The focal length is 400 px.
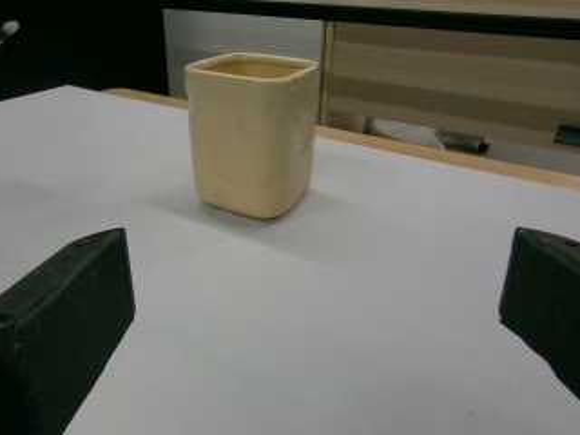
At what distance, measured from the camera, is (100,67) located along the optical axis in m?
1.498

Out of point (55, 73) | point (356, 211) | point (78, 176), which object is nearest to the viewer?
point (356, 211)

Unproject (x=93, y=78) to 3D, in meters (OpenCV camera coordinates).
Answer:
(-0.758, -0.535, 1.494)

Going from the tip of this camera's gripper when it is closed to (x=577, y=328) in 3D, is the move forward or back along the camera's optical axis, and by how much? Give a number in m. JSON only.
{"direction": "back", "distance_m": 0.038}

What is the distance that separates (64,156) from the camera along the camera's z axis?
0.402 m

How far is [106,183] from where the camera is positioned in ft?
1.161

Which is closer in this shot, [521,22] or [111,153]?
[111,153]

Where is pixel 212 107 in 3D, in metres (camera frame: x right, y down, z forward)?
(-0.053, -0.075, 0.269)

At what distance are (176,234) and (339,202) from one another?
0.138 m

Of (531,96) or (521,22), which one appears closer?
(521,22)

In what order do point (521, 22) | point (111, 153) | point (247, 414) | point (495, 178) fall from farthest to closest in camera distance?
point (521, 22), point (111, 153), point (495, 178), point (247, 414)

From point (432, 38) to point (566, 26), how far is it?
46.8cm

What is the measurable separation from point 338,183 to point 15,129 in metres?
0.395

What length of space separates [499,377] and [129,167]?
34.8 cm

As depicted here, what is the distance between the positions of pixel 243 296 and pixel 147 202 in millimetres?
143

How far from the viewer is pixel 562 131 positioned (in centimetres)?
124.6

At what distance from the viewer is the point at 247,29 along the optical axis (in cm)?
156.3

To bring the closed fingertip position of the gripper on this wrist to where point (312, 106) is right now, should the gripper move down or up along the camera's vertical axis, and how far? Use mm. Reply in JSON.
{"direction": "up", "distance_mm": 92}

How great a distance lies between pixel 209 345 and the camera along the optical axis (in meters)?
0.205

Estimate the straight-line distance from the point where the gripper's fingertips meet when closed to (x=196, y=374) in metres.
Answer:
0.117

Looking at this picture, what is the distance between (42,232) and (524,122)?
1414mm

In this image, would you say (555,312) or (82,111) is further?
(82,111)

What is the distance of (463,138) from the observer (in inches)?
79.68

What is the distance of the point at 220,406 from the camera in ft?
0.578

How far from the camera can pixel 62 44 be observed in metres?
1.362

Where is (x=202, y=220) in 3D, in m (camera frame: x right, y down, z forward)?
(-0.069, 0.002, 0.308)

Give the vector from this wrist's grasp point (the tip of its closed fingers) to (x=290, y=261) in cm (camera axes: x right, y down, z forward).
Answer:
(-0.6, 2.4, 15.5)
